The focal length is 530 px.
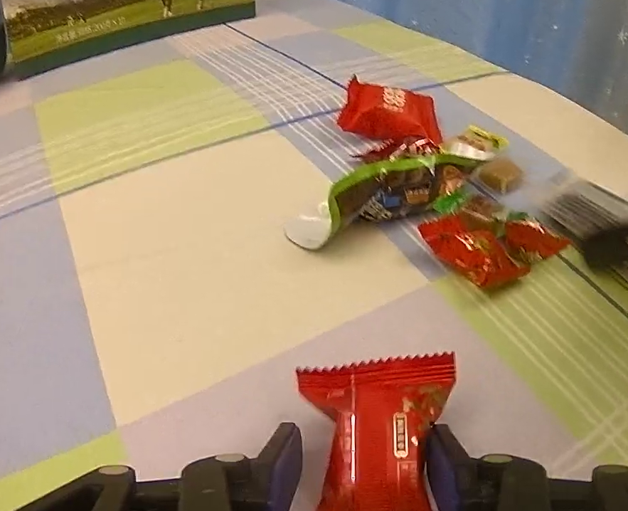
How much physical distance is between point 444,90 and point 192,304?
0.917ft

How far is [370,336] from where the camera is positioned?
21.4cm

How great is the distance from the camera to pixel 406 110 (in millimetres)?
328

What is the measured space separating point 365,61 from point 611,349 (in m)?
0.333

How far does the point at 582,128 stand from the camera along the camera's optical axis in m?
0.366

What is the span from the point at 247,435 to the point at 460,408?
0.079 meters

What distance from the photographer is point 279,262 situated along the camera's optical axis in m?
0.249

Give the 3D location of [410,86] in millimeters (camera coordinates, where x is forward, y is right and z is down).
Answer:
(406, 75, -136)

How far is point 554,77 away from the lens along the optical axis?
0.994 m

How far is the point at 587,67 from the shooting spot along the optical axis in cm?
95.1

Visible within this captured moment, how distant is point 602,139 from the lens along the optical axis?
1.161 feet

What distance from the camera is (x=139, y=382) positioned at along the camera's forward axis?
0.197 m

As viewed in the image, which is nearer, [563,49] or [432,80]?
[432,80]

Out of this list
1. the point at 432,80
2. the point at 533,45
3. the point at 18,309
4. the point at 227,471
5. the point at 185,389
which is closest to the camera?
the point at 227,471

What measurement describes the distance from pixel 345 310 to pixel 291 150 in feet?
0.455

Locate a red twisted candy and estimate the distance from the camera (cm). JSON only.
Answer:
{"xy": [380, 461], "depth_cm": 13.5}

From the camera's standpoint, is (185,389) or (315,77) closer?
(185,389)

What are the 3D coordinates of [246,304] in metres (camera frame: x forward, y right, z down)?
(0.229, -0.029, 0.021)
